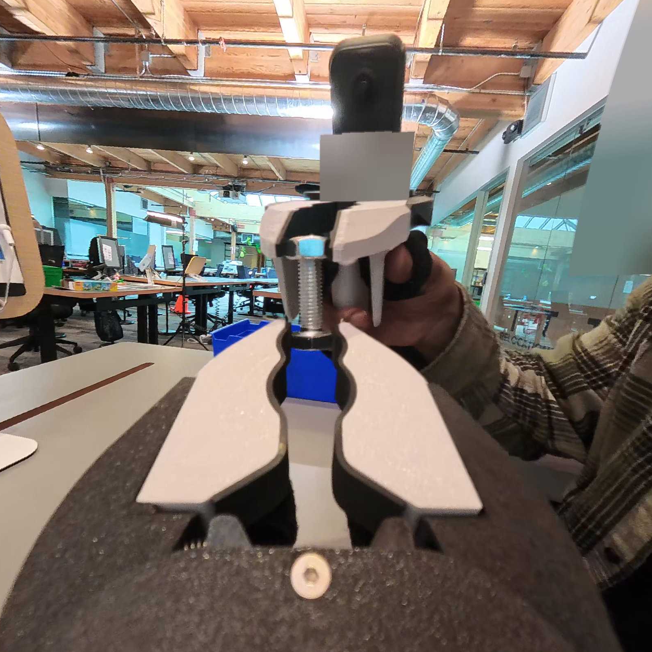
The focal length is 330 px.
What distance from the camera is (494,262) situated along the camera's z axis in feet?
13.440

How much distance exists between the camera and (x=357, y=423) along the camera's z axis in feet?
0.262

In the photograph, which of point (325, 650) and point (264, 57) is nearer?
point (325, 650)

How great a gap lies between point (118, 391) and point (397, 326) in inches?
19.57

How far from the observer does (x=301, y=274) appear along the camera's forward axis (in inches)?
5.06

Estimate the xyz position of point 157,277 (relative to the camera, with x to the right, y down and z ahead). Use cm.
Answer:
(-174.1, -48.1, 337.0)

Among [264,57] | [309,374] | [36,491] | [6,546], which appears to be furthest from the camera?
[264,57]

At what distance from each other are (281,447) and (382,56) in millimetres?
224

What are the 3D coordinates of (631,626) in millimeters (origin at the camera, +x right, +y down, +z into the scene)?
(216, 214, 225)

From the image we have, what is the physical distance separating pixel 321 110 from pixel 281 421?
4285 mm

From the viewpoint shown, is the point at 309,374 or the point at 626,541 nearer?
the point at 626,541

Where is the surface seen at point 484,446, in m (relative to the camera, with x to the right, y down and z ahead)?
(0.037, 0.028, 0.076)

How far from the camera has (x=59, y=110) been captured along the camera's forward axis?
4361 mm

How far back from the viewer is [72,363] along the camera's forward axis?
62.9 centimetres

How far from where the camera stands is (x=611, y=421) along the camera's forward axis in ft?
0.986

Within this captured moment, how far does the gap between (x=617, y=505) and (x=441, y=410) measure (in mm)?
307

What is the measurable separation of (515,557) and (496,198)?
5.665 m

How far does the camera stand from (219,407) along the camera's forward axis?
8.2cm

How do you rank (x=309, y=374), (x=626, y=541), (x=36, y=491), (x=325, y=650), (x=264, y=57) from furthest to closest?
(x=264, y=57) → (x=309, y=374) → (x=36, y=491) → (x=626, y=541) → (x=325, y=650)

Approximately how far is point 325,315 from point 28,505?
11.94 inches

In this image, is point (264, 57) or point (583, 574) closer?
point (583, 574)

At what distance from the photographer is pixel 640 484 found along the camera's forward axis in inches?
10.15

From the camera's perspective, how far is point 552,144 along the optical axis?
11.090 feet
